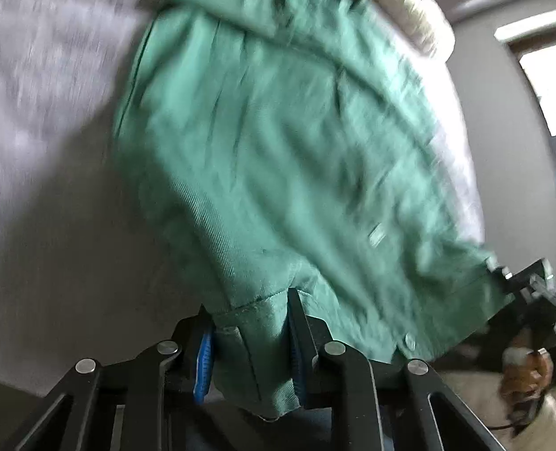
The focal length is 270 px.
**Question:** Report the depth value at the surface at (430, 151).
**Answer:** That's 44.2 cm.

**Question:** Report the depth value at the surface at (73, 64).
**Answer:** That's 12.9 cm.

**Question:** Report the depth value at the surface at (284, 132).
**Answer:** That's 22.5 cm.

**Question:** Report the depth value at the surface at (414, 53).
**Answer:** That's 57.5 cm.

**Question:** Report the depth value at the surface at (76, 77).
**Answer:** That's 13.1 cm.

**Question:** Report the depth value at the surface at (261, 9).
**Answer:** That's 24.1 cm.

